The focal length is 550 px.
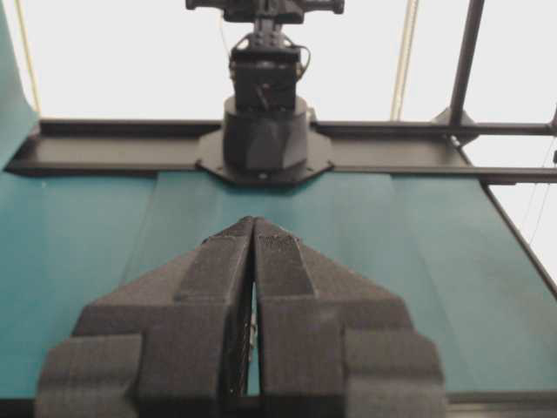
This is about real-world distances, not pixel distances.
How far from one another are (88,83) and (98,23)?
127mm

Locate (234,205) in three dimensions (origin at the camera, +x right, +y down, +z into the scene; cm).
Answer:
(-4.2, 0.1, 69.1)

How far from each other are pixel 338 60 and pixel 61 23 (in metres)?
0.53

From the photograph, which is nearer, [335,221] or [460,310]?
[460,310]

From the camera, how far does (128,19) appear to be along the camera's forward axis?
102.5 cm

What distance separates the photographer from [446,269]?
590 mm

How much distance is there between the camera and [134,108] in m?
1.13

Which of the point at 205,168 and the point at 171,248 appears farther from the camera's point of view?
the point at 205,168

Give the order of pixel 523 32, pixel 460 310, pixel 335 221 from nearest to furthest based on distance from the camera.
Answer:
pixel 460 310
pixel 335 221
pixel 523 32

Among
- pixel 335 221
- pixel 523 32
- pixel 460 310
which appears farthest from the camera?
pixel 523 32

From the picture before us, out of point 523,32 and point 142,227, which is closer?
point 142,227

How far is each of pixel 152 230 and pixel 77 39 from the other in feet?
1.91

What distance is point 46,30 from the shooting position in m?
1.04

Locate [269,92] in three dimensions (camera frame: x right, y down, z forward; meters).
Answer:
(0.002, -0.137, 0.675)

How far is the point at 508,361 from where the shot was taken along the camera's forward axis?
1.576ft

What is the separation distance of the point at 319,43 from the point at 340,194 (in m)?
0.47

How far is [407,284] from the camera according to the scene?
56.3cm

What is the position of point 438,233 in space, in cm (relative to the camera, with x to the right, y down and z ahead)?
(19.9, 3.3, 64.8)

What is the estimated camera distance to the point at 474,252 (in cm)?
61.7

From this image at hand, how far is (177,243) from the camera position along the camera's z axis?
2.038 ft

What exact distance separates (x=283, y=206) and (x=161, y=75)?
529mm

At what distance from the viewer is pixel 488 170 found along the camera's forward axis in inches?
30.44

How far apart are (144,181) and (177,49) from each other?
1.341 ft
